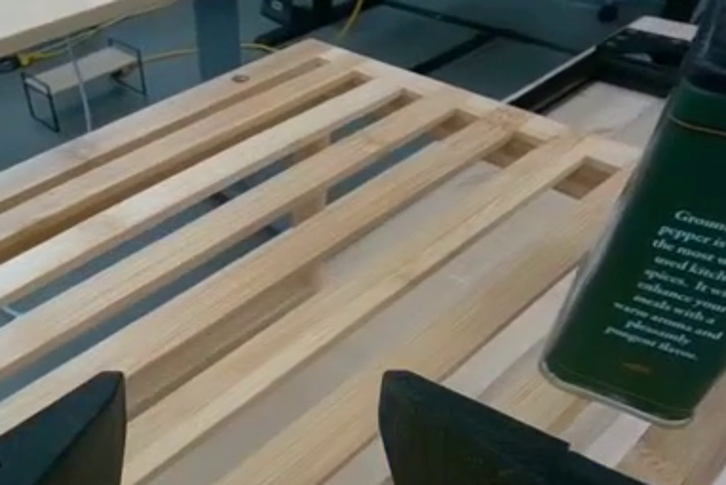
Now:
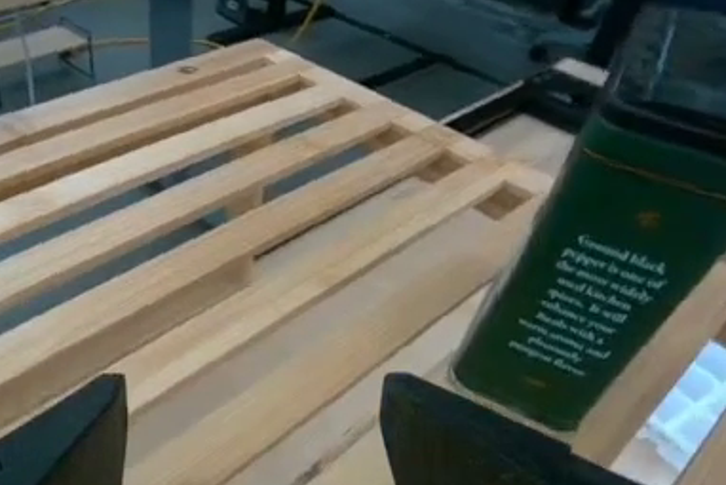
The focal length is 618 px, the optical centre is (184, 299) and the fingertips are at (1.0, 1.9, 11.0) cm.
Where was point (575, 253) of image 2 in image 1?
[673, 230]
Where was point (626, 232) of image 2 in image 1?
out of view
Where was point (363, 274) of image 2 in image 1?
[438, 270]
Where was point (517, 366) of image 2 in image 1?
[616, 352]
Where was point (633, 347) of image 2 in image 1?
out of view
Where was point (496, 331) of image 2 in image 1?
[589, 318]
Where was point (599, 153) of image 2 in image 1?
[691, 122]
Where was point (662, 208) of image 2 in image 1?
out of view
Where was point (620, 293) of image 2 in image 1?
out of view
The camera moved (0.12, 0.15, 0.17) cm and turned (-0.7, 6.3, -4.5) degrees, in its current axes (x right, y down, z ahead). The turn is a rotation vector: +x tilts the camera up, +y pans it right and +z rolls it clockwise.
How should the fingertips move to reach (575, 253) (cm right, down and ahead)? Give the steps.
Match in image 1: (673, 230)
Lens distortion: small
Without the rotation = (673, 230) rotated by (0.7, -6.3, 4.5) degrees = (575, 261)
Shift in y = 261 - 253 = 8 px, too small to triangulate
Depth by eye: about 12.3 cm
Right of the camera = (x - centre x) * depth / focal length = (575 - 184) * 12.3 / 618 = 7.8 cm
Down from the camera = (y - centre y) * depth / focal length = (253 - 299) * 12.3 / 618 = -0.9 cm
Offset = (right, down, depth) - fingertips = (7.8, -0.9, 12.3) - (1.0, 1.9, 11.0) = (6.8, -2.8, 1.3) cm
Between the fingers? no
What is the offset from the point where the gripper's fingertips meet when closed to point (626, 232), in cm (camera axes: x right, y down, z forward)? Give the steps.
Match in image 1: out of view, so can't triangulate
Depth by eye: about 11.5 cm
Right of the camera = (x - centre x) * depth / focal length = (626 - 184) * 11.5 / 618 = 8.2 cm
Down from the camera = (y - centre y) * depth / focal length = (232 - 299) * 11.5 / 618 = -1.2 cm
Offset = (right, down, depth) - fingertips = (8.2, -1.2, 11.5) - (1.0, 1.9, 11.0) = (7.2, -3.1, 0.5) cm
Between the fingers? no
